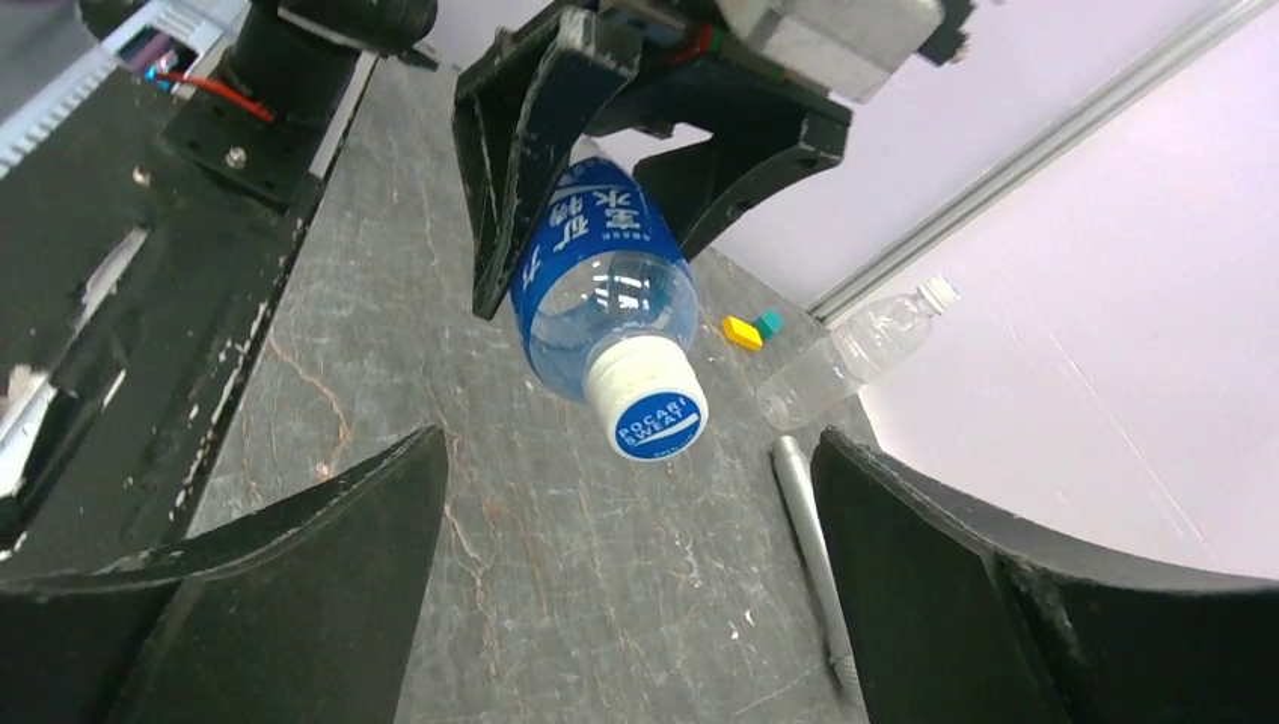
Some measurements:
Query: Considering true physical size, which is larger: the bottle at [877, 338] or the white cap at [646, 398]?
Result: bottle
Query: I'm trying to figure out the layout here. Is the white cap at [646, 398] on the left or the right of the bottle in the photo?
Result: left
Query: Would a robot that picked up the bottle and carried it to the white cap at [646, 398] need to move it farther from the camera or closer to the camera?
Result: closer
